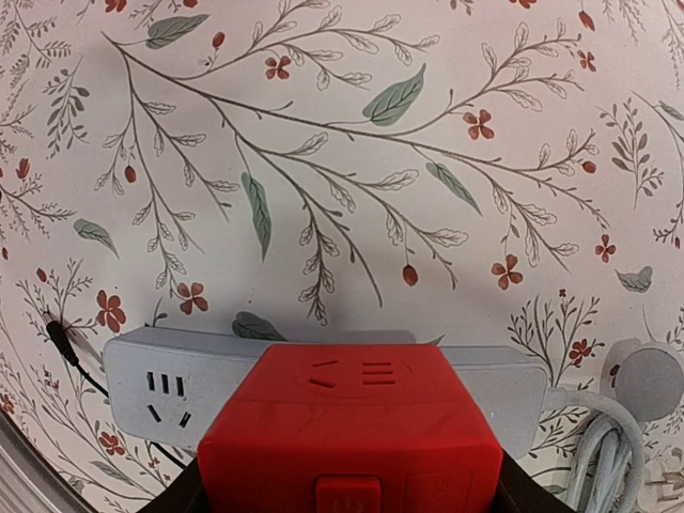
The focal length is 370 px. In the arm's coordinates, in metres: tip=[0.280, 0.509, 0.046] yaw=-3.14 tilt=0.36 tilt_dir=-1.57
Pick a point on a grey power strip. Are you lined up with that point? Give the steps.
Grey power strip: at (172, 378)
Where the gripper would land: (347, 372)
Error right in the picture ≈ -0.064 m
Error up in the picture ≈ 0.006 m
Picture right, in the arm's axes = (cos(yaw), sin(yaw)) = (cos(-3.14), sin(-3.14)) = (-1.000, -0.002)
Picture up, in the arm's axes = (-sin(yaw), cos(yaw)) = (0.002, -1.000)
Move = error right · picture right + error up · picture up = -0.064 · (-1.000, -0.002) + 0.006 · (0.002, -1.000) = (0.064, -0.006) m
Goal = tip + move = (0.280, 0.509) + (0.064, -0.006) = (0.344, 0.503) m
Length of the move = √(0.064² + (-0.006)²) = 0.064 m
Lined up (within 0.02 m)? 0.064 ≥ 0.02, so no
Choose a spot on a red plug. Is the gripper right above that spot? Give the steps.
Red plug: at (331, 428)
Where the gripper would land: (347, 372)
Error right in the picture ≈ -0.003 m
Error up in the picture ≈ 0.022 m, after correcting for the viewing angle (in raw pixels, the point is below the landing spot)
Picture right, in the arm's axes = (cos(yaw), sin(yaw)) = (cos(-3.14), sin(-3.14)) = (-1.000, -0.002)
Picture up, in the arm's axes = (-sin(yaw), cos(yaw)) = (0.002, -1.000)
Move = error right · picture right + error up · picture up = -0.003 · (-1.000, -0.002) + 0.022 · (0.002, -1.000) = (0.003, -0.022) m
Goal = tip + move = (0.280, 0.509) + (0.003, -0.022) = (0.283, 0.487) m
Length of the move = √(0.003² + (-0.022)²) = 0.022 m
Lined up (within 0.02 m)? 0.022 ≥ 0.02, so no
